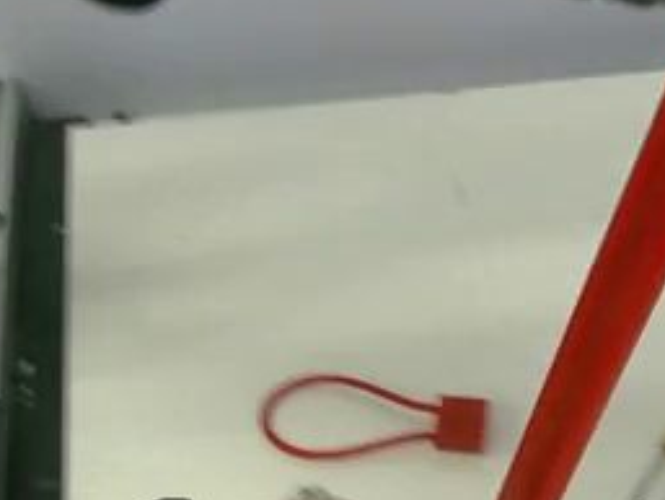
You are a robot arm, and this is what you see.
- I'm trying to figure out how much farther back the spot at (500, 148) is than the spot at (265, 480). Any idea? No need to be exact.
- 21 cm.
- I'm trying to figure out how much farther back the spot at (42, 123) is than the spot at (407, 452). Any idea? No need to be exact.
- 26 cm.
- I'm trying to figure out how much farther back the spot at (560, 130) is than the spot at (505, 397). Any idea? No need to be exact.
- 19 cm.
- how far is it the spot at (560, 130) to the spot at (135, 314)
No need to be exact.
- 37 cm.
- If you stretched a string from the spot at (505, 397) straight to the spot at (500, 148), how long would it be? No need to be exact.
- 25 cm.
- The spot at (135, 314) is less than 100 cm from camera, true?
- Yes.
